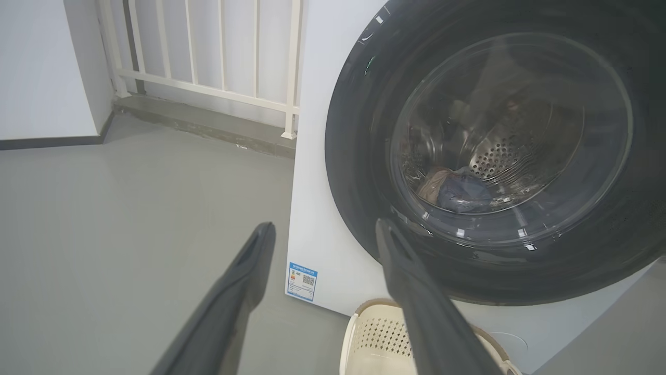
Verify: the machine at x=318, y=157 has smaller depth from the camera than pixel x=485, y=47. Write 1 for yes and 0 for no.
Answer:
0
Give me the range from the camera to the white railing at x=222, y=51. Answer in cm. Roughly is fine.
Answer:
The camera is 107cm from the white railing at x=222, y=51.
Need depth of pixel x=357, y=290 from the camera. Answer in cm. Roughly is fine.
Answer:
Estimated at 54cm.
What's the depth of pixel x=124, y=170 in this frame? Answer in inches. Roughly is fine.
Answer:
About 40in from the camera.
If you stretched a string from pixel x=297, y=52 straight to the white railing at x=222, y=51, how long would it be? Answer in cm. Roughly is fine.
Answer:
That's roughly 33cm.
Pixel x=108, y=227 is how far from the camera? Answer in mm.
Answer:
About 753mm.
